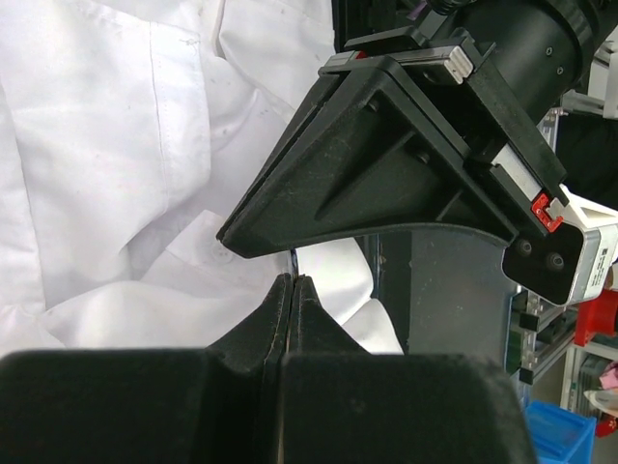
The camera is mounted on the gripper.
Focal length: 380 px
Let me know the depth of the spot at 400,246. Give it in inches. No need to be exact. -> around 17in
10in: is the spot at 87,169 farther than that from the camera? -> no
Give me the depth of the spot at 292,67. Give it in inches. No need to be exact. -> around 12in
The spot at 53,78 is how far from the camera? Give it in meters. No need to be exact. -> around 0.18m
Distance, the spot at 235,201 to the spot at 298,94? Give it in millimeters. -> around 119mm
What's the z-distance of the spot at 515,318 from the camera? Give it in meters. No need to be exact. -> around 0.70m
